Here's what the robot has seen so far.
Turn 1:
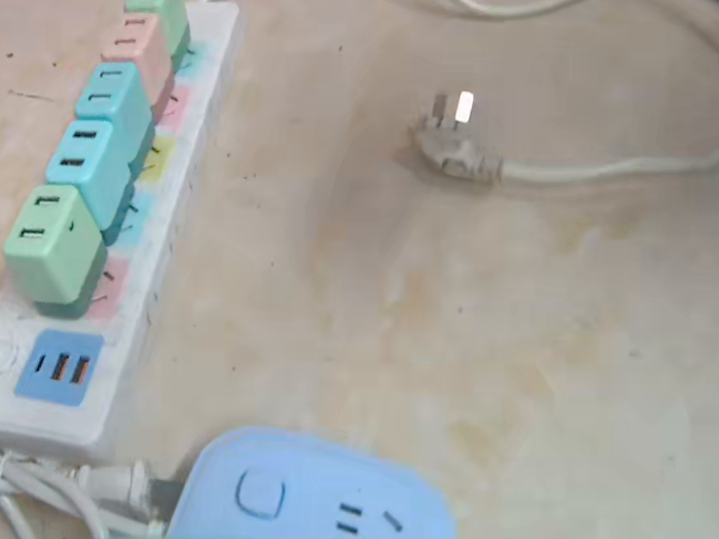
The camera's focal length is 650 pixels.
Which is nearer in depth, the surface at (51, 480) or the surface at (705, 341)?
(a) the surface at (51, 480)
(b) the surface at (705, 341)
(a)

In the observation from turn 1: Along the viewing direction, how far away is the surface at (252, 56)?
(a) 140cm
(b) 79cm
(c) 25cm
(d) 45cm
(d)

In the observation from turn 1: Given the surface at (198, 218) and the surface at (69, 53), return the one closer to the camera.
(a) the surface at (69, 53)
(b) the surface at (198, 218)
(b)

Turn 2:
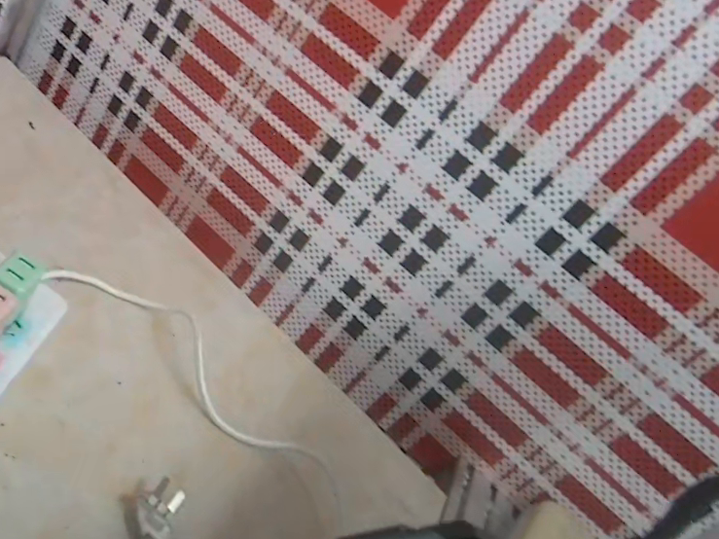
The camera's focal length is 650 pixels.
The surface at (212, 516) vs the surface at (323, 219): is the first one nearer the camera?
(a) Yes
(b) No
(a)

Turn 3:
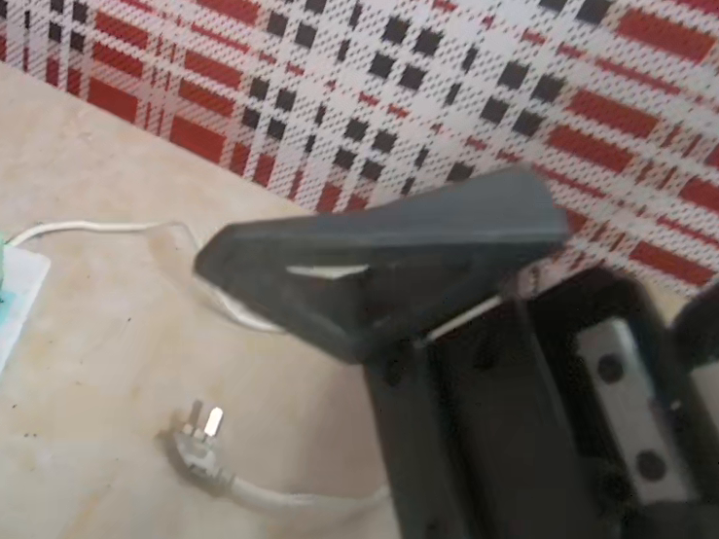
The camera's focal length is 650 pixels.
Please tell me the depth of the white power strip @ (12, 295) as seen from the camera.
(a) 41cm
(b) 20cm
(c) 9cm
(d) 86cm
(a)

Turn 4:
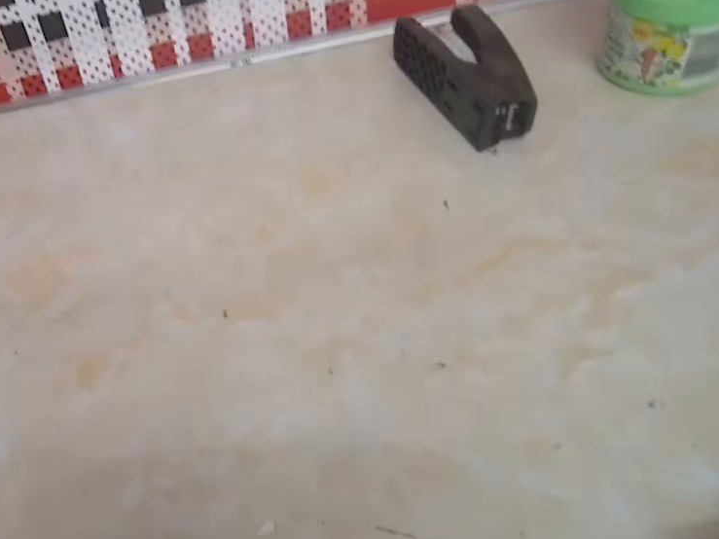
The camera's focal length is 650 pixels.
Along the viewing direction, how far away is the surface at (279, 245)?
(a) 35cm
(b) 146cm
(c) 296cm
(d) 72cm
(a)

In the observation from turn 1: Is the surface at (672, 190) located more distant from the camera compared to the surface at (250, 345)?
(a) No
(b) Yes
(b)

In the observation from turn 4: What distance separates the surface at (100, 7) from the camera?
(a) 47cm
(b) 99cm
(a)

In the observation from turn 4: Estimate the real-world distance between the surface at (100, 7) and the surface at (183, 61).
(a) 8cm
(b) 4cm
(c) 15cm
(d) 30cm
(a)

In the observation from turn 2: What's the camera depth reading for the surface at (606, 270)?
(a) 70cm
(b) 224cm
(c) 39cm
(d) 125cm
(a)

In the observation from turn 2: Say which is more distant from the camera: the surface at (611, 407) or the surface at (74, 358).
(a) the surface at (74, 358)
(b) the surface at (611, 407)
(b)

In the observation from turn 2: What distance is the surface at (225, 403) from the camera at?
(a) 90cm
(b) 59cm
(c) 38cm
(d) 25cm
(b)

